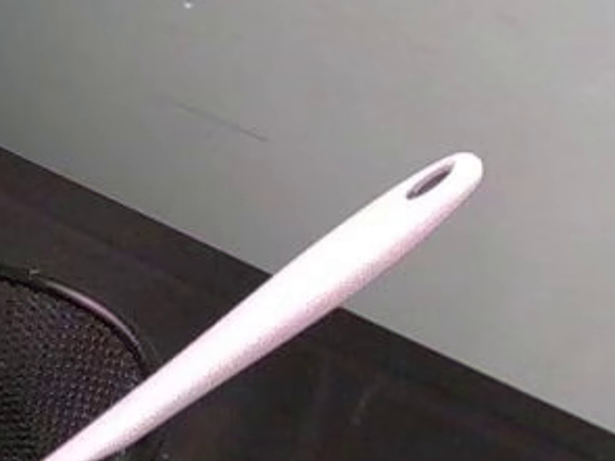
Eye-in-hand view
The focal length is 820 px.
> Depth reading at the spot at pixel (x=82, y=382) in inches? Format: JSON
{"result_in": 8.5}
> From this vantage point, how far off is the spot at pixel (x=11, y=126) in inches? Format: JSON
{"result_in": 33.0}
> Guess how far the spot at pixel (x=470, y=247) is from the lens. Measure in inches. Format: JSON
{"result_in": 29.0}
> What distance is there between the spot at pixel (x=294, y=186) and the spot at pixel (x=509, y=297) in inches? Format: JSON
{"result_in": 8.7}
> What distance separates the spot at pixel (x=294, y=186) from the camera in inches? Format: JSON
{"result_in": 30.2}
